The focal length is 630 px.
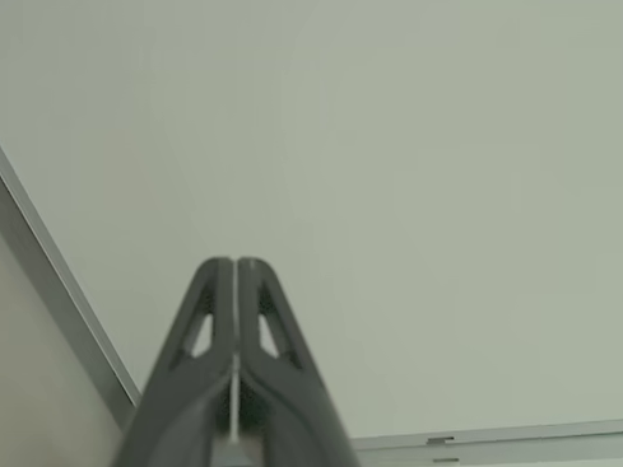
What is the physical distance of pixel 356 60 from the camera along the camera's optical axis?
57.1cm

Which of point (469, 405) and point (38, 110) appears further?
point (469, 405)

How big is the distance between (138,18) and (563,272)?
1.629 feet

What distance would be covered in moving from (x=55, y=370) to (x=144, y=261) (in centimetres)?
22.0

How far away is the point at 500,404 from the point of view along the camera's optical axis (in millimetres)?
811

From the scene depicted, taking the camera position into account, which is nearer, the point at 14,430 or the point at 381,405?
the point at 14,430

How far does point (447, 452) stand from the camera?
34.72 inches

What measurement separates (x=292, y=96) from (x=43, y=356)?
0.47 m

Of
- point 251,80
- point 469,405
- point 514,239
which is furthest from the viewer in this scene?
point 469,405

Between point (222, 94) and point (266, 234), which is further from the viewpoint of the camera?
point (266, 234)

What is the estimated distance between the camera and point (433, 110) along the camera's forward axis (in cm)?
59.4

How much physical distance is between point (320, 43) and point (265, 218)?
0.639 ft

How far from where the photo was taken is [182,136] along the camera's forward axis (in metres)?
0.62

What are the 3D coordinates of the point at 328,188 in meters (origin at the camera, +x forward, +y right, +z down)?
(0.648, 0.017, -0.046)

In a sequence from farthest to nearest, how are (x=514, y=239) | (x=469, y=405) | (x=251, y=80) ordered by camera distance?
(x=469, y=405)
(x=514, y=239)
(x=251, y=80)

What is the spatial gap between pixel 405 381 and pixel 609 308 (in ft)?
0.79

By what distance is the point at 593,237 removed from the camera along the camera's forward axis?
659 millimetres

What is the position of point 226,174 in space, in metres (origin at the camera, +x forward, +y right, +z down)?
(0.642, -0.088, -0.062)

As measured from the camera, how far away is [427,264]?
27.35 inches

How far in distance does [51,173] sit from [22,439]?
12.76 inches

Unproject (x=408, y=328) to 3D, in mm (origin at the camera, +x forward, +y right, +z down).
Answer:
(748, 111, 111)

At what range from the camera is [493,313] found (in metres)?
0.73

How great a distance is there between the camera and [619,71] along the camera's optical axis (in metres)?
0.56
